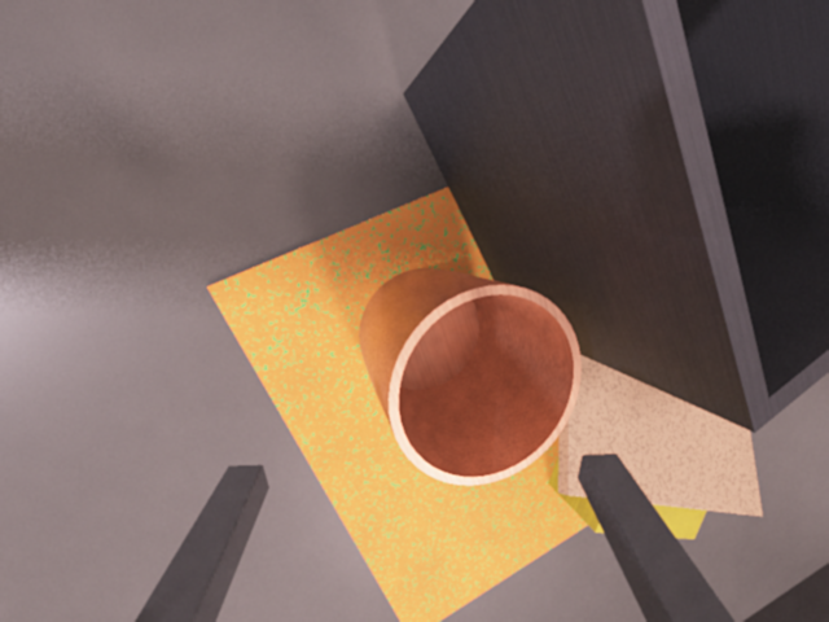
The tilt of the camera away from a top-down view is 21 deg.
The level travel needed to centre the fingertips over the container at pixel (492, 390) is 38 mm.
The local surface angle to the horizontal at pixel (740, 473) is 27 deg.
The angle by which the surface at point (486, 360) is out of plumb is 3 deg.
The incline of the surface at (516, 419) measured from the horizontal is 90 deg.
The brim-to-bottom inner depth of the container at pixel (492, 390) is 82 mm.
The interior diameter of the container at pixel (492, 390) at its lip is 74 mm.
